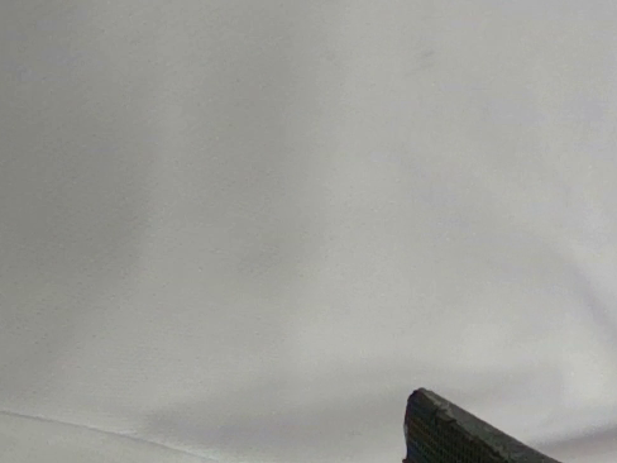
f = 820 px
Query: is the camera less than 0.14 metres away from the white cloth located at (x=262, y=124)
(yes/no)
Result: No.
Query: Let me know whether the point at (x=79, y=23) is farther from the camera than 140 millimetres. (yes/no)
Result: Yes.
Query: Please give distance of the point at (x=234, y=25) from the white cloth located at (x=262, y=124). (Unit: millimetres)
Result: 25 millimetres.
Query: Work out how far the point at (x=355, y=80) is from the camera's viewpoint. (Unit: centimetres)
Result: 22.2 centimetres.
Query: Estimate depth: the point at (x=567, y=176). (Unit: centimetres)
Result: 28.0 centimetres.
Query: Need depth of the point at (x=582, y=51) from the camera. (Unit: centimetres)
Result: 26.7 centimetres.
